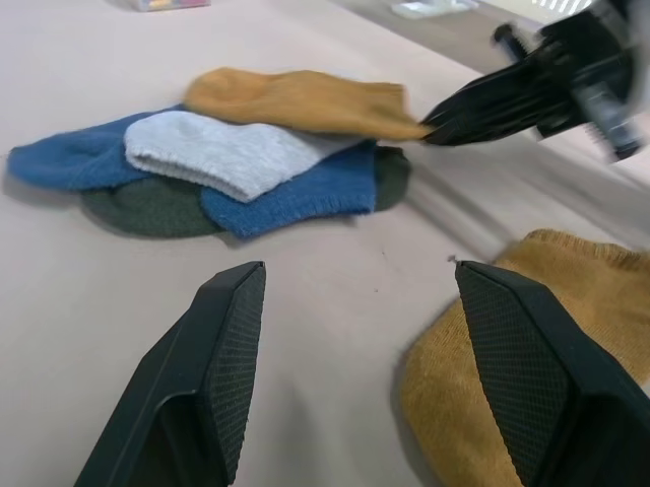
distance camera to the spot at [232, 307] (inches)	3
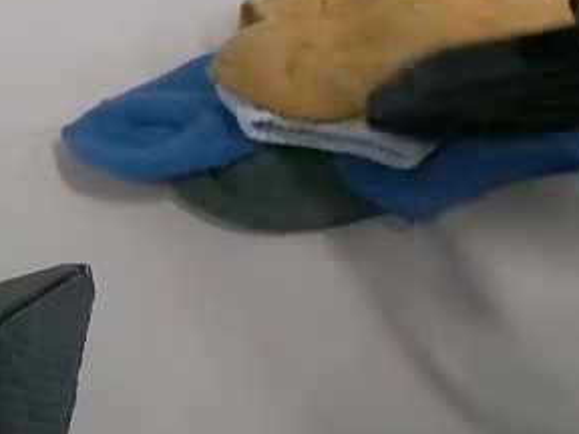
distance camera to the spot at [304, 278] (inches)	10
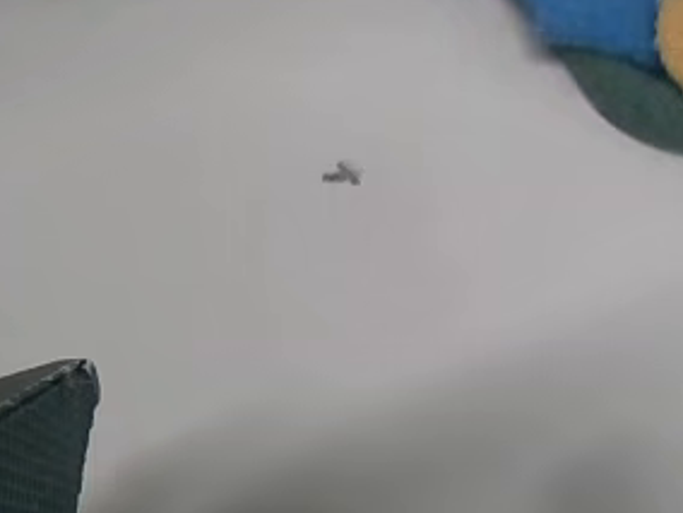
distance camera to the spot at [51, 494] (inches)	3
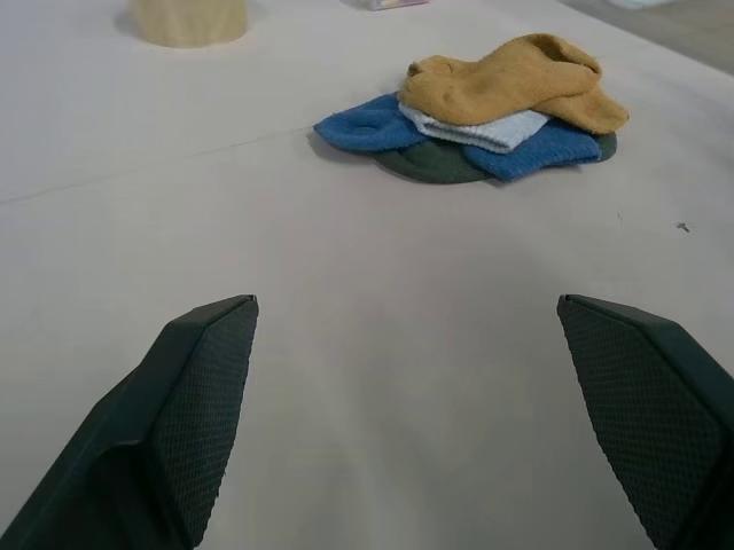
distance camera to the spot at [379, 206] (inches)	11
